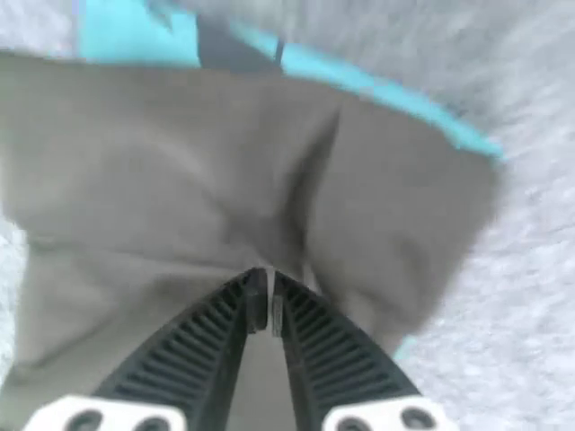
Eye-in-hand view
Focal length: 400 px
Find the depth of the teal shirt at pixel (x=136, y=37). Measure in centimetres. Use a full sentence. Seen from the camera, the teal shirt at pixel (x=136, y=37) lies at a depth of 13.0 centimetres.
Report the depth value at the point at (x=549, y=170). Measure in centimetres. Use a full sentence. The camera is separated from the point at (x=549, y=170) by 16.0 centimetres.
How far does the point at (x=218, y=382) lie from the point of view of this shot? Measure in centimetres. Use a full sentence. The distance between the lens and the point at (x=218, y=382) is 9.0 centimetres.
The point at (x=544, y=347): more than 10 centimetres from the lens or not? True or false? true
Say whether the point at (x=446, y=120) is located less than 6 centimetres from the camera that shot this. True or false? false
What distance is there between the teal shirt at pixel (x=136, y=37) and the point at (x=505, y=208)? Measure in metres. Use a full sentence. The straight-line distance between the teal shirt at pixel (x=136, y=37) and the point at (x=505, y=208) is 0.151 metres.
